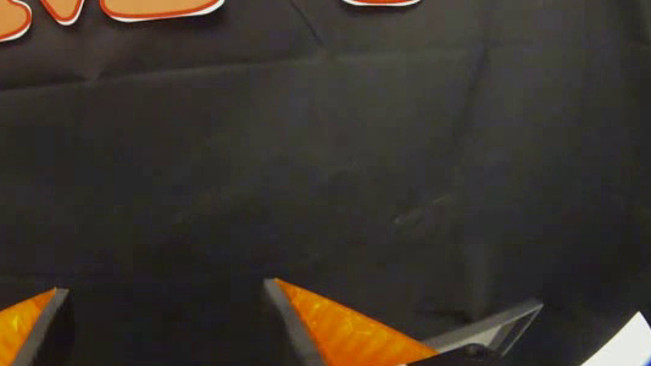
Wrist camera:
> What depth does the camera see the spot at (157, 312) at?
64.6cm
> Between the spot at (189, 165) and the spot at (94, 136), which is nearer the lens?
the spot at (94, 136)
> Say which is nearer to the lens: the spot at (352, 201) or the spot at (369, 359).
the spot at (369, 359)
